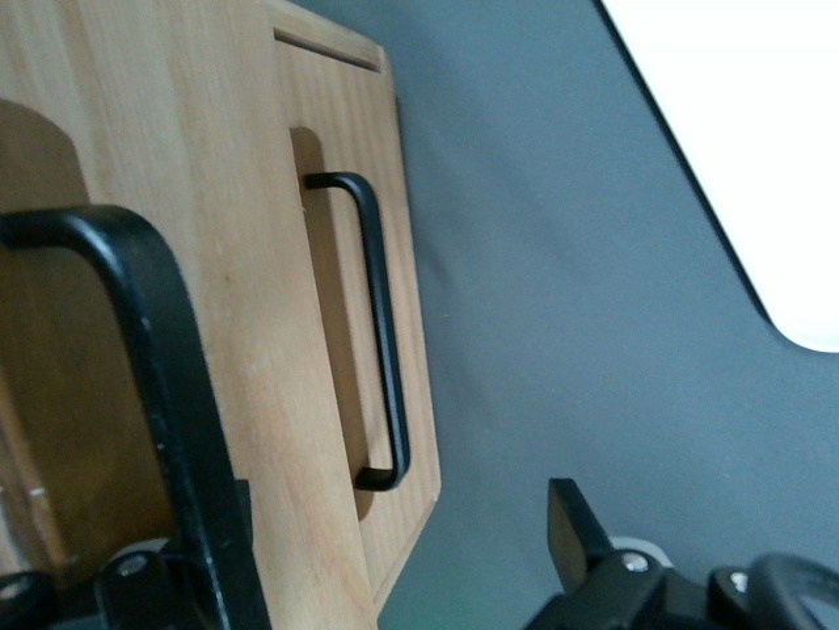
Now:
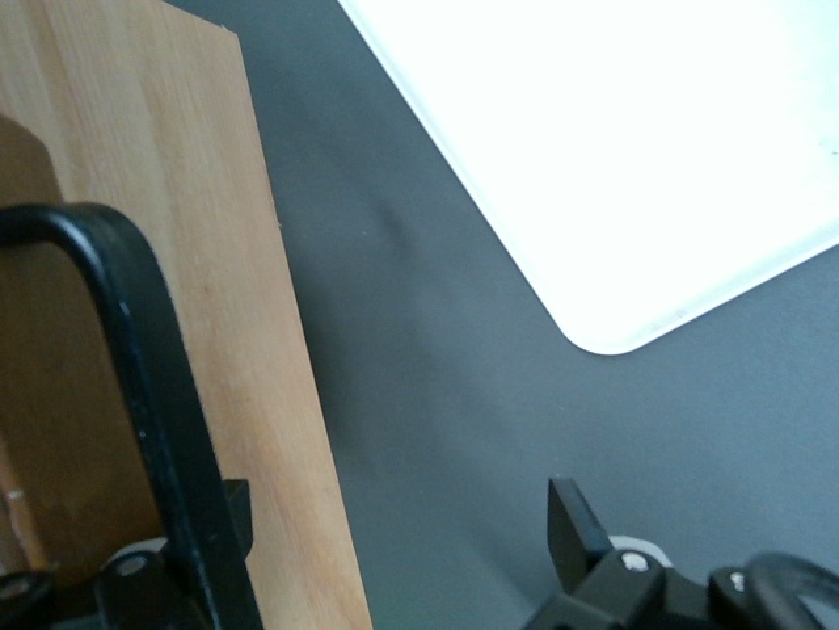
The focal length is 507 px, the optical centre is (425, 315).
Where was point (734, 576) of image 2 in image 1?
on the gripper
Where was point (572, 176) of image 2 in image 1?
[817, 146]
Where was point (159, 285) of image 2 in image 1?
on the gripper
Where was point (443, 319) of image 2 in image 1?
[621, 299]
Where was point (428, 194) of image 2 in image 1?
[626, 157]
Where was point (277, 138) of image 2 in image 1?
[448, 82]
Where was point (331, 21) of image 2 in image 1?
out of view
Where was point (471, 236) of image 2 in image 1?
[672, 209]
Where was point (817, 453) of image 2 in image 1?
out of view
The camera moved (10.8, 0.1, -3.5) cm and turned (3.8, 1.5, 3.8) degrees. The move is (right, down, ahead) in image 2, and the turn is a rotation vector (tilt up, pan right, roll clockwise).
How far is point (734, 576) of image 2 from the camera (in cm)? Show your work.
In image 1: it moves with the camera, so can't triangulate
Depth ≈ 8.9 cm
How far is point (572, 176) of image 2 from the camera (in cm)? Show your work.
In image 1: (817, 146)
Lens distortion: small
Corrected for the turn = (817, 146) rotated by (-3.8, -1.5, -3.8) degrees = (778, 161)
Disparity in x = 778 - 572 = 206 px
Pixels from centre = 778 - 425 = 353 px
Depth = (focal length * move right - pixels from centre * move ahead) / disparity = (507 * 10.8 - 353 * (-3.5)) / 206 = (5475.6 - (-1235.5)) / 206 = 6711.1 / 206 = 32.6 cm
